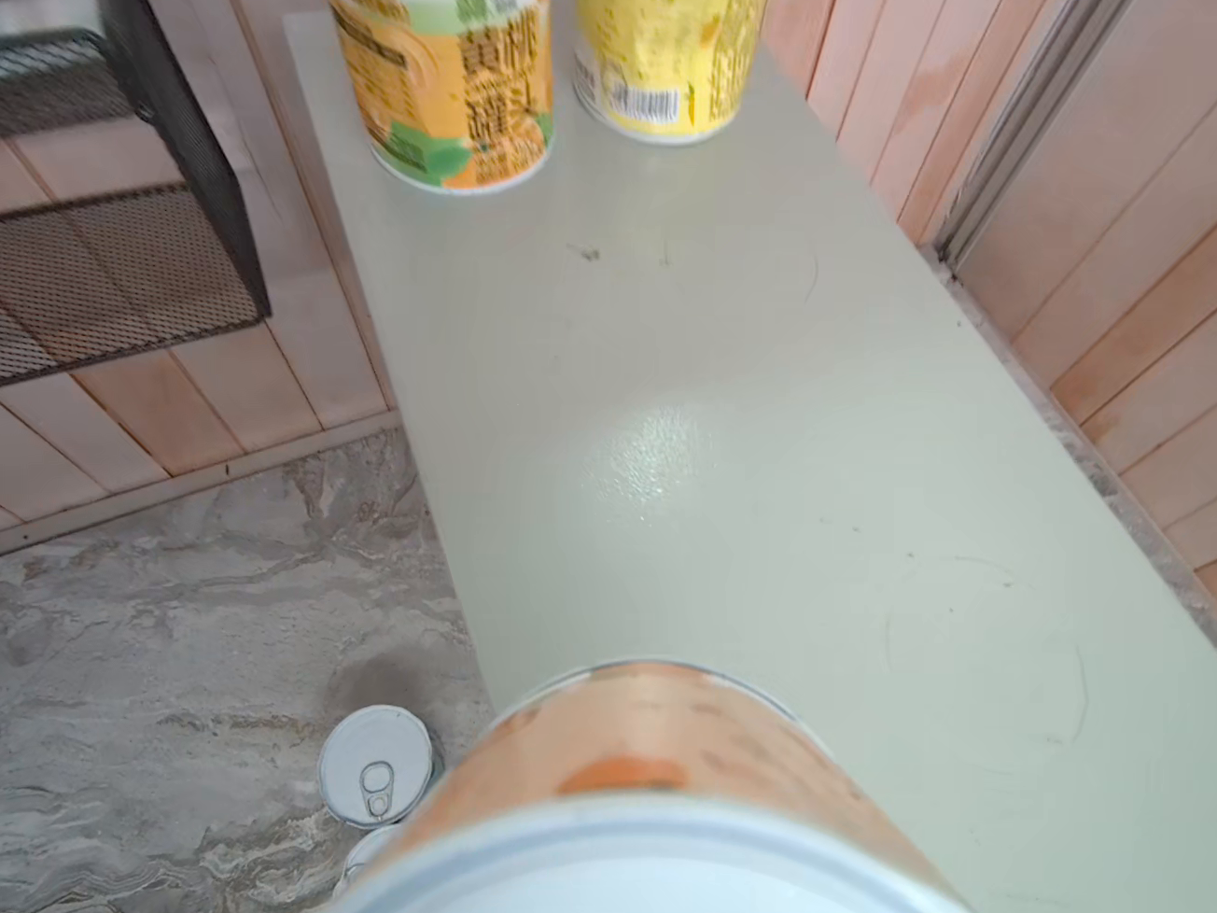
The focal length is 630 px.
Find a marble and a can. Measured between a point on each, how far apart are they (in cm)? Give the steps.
Marble: at (91, 700), depth ~ 48.3 cm
Can: at (670, 12), depth ~ 22.4 cm
Offset across the image ~ 52.2 cm
Depth offset = 48.3 - 22.4 = 25.9 cm
Distance = sqrt(offset across the image**2 + depth offset**2) = sqrt(52.2**2 + 25.9**2) = 58.3 cm
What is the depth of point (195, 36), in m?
0.354
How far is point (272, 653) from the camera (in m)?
0.510
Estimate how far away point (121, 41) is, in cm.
23.0
